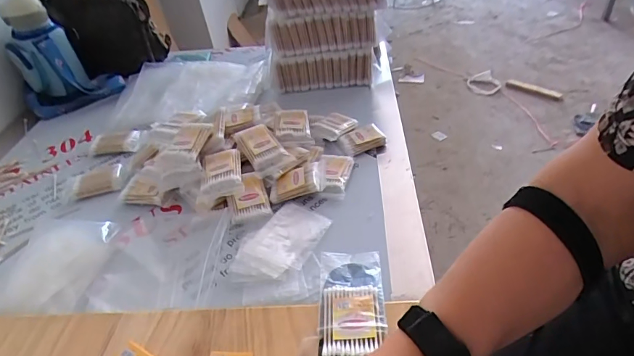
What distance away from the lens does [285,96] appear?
0.870 m

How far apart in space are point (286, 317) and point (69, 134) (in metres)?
0.643

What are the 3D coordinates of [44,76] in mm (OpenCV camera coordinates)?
(-556, -208, 862)

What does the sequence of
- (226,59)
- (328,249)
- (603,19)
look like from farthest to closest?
1. (603,19)
2. (226,59)
3. (328,249)

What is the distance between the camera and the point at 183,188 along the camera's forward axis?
598mm

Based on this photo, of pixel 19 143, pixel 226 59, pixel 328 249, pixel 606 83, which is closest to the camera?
pixel 328 249

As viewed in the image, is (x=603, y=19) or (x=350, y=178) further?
(x=603, y=19)

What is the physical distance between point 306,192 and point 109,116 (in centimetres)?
50.6

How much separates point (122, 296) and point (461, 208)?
0.950 meters

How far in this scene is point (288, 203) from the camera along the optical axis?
587 millimetres

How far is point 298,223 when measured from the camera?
22.15 inches

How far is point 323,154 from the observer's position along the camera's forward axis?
0.662 meters

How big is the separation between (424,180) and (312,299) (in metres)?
0.869

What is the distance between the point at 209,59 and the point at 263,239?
59.2cm

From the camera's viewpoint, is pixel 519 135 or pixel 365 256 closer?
pixel 365 256

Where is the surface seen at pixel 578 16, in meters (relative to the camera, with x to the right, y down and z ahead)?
(1.401, -0.866, 2.114)

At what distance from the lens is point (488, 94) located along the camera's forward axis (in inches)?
62.93

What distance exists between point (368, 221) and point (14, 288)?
422mm

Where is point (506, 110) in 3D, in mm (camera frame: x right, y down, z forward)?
(727, -258, 1530)

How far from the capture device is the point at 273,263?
0.514 metres

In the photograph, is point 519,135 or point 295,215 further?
point 519,135

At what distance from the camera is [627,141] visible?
22.3cm

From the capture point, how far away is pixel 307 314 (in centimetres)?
40.8
